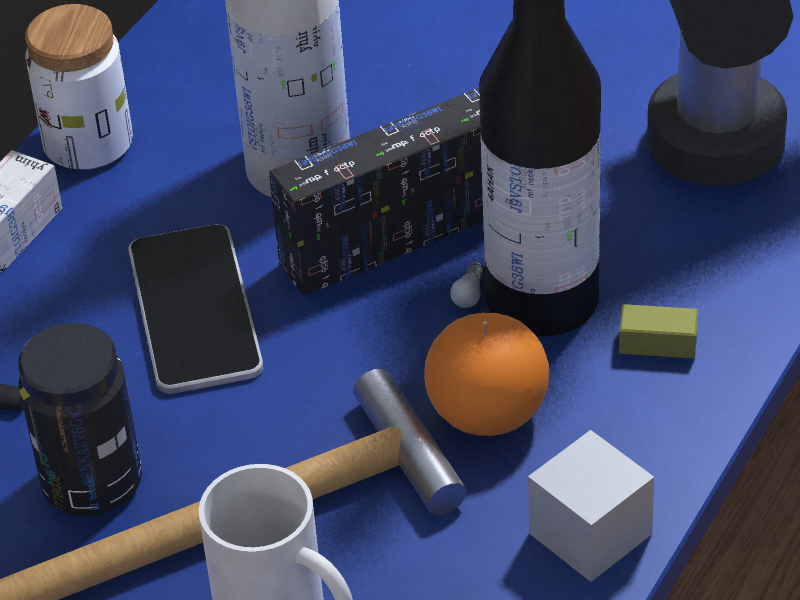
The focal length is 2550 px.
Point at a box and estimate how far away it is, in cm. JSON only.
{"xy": [379, 194], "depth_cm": 170.5}
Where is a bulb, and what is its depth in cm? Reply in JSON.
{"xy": [468, 286], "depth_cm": 170.3}
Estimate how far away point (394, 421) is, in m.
1.612
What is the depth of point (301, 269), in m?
1.713
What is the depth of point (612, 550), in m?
1.544
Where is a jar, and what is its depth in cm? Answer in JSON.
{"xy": [79, 419], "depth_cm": 153.3}
